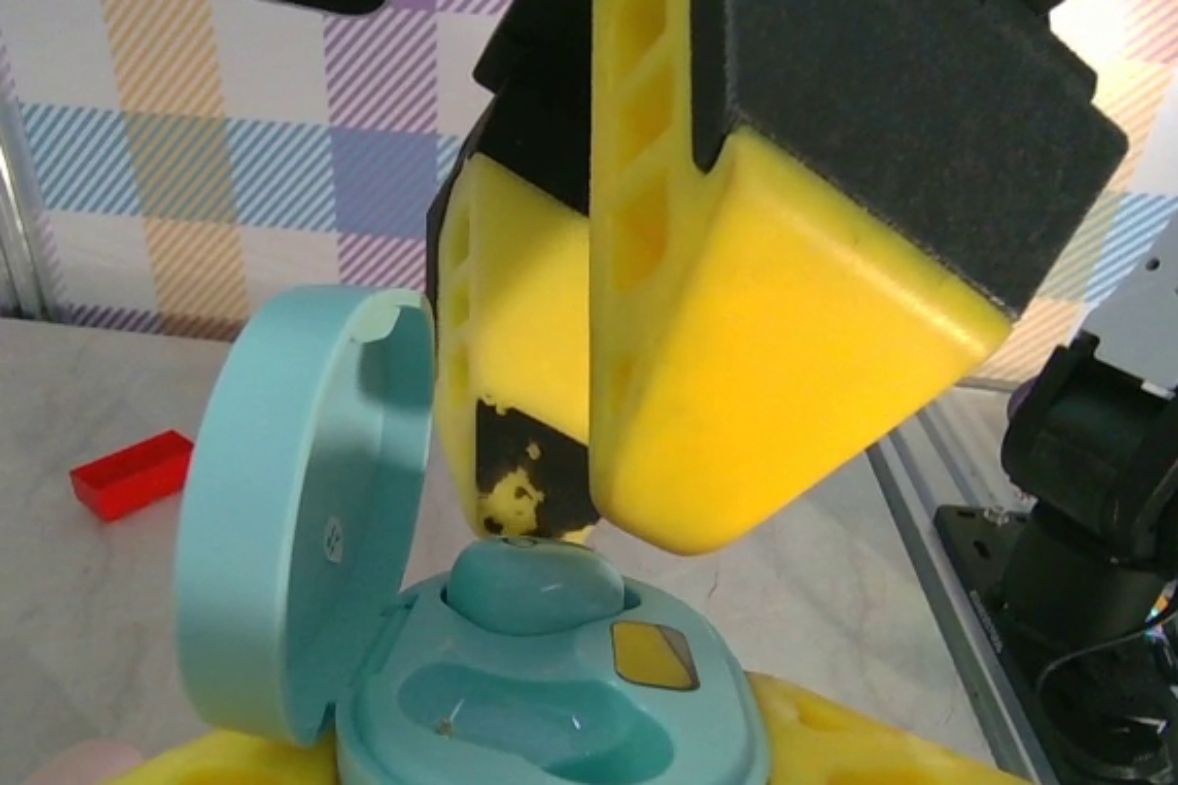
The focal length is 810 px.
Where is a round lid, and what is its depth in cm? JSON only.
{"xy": [281, 509], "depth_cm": 5.5}
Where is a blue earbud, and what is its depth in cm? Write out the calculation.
Pixel: (534, 588)
Edge pixels: (447, 587), (622, 587)
Apparent size = 622 - 447 = 175 px
Actual size ≈ 2.0 cm
Distance = focal length · actual size / apparent size = 810 · 2.0 / 175 = 9.3 cm
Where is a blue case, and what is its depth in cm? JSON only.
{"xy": [559, 757], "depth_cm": 7.2}
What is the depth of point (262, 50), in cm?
62.6
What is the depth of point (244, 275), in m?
0.721
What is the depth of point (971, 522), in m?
0.488
